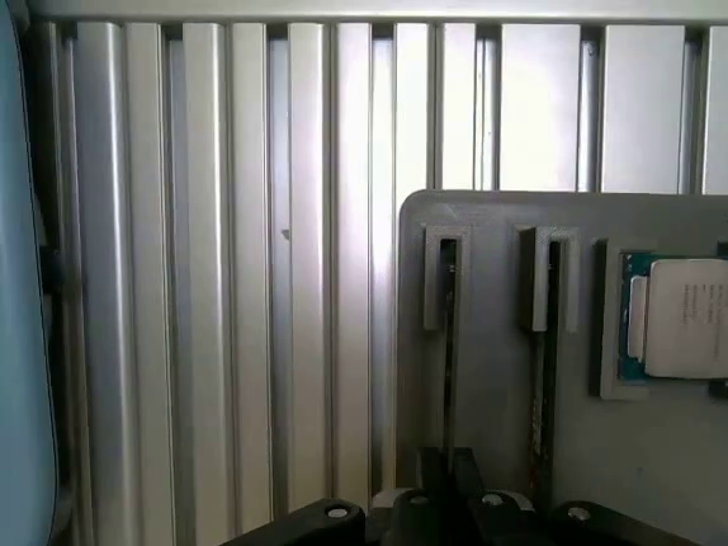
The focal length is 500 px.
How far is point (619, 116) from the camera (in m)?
0.190
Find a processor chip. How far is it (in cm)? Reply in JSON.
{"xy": [694, 311], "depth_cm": 17.3}
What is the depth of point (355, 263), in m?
0.196
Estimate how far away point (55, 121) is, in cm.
19.2
